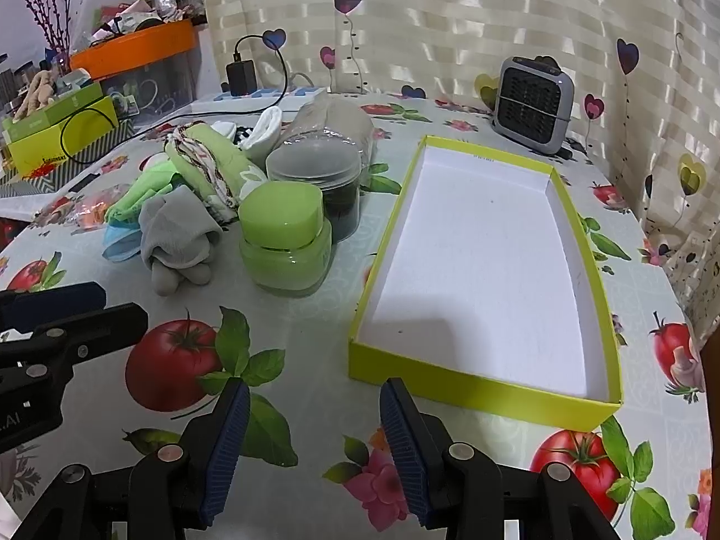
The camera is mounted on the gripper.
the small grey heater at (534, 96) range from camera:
13.3 inches.
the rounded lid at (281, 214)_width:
1.9 inches.
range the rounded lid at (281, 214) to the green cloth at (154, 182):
5.8 inches.
